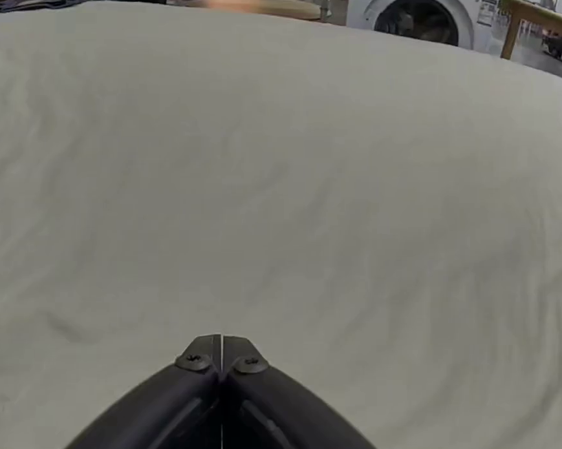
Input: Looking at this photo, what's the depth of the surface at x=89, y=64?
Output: 18.2 inches.
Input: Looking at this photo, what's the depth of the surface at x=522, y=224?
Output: 11.9 inches.
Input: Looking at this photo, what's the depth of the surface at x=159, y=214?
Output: 10.3 inches.
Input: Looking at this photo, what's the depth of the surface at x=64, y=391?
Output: 6.2 inches.
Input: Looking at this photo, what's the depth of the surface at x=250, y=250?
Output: 9.8 inches.
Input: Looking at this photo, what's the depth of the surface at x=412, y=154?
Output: 14.5 inches.
